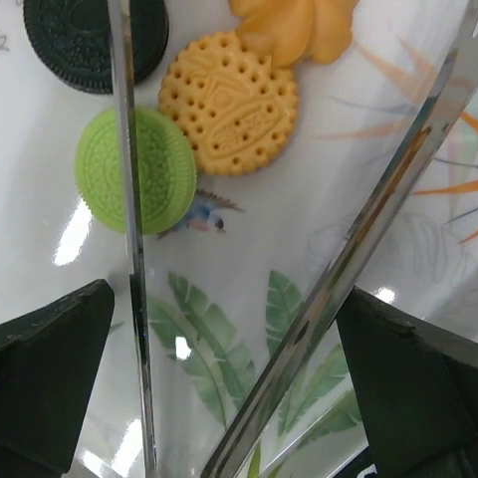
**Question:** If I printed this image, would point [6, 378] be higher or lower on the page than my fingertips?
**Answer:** lower

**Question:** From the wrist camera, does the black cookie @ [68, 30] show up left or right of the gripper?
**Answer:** left

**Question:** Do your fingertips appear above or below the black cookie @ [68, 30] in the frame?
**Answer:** below

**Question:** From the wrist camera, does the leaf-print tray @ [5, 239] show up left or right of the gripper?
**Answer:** left

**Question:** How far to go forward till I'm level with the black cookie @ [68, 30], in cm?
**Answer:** 5.1

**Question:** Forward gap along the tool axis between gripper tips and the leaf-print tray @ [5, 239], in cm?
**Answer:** 1.6

